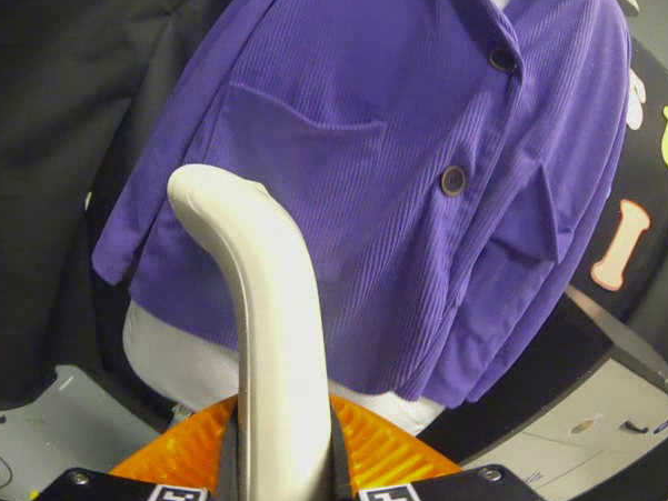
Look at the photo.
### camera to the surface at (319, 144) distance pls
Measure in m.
Roughly 0.238 m.

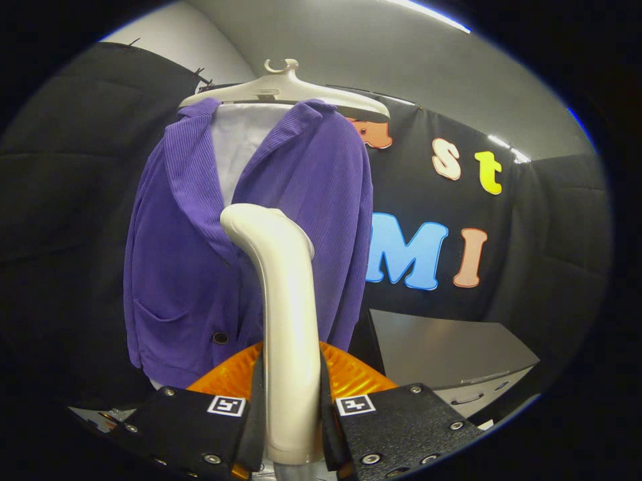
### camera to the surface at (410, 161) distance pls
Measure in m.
Roughly 0.810 m.

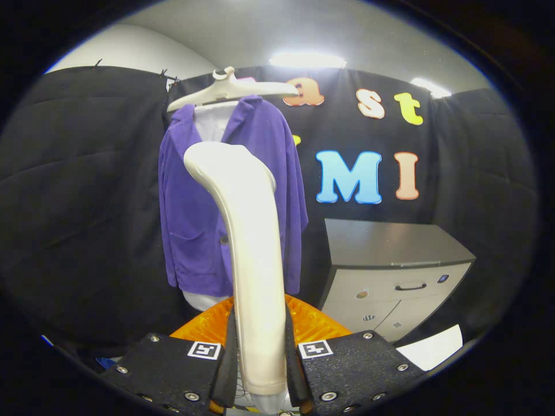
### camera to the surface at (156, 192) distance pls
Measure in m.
Roughly 0.886 m.

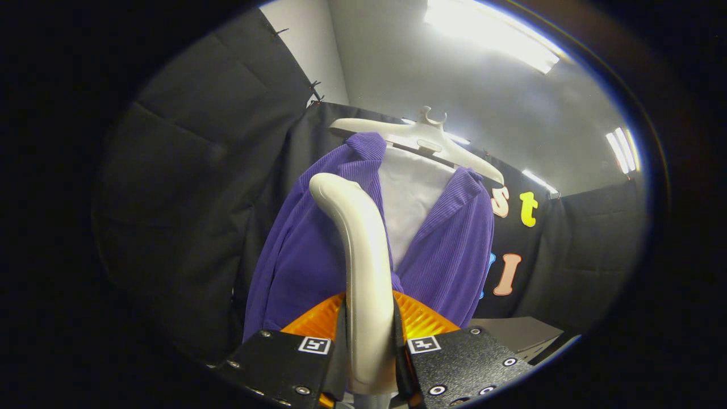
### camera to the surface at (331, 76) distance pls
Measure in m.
Roughly 1.743 m.

